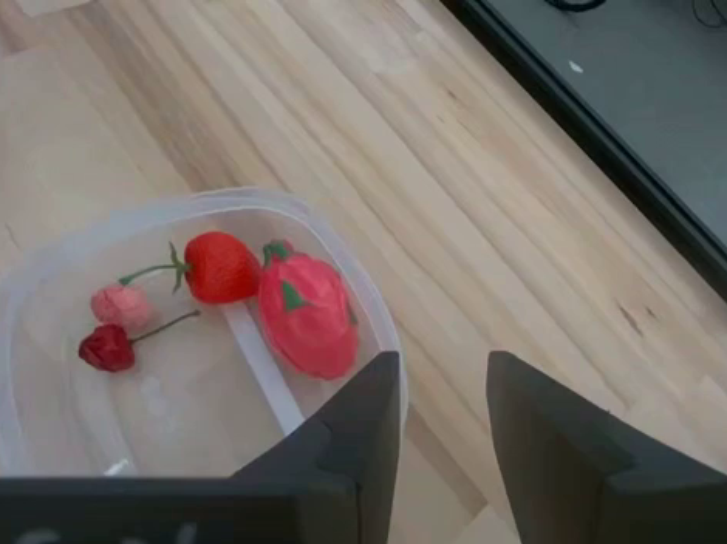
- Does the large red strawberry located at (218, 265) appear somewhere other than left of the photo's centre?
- No.
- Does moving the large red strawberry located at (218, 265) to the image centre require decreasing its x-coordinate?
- No.
